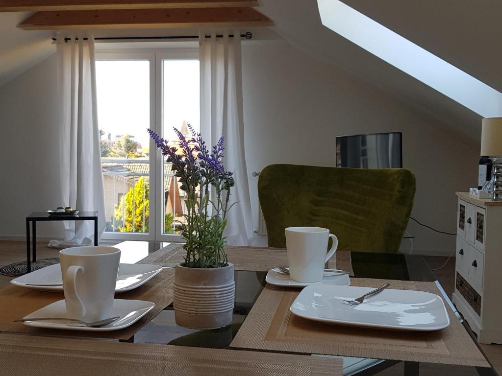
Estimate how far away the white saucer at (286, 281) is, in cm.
111.9
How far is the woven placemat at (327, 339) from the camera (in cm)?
77.3
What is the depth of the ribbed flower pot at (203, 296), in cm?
84.0
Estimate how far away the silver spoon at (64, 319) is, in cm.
79.4
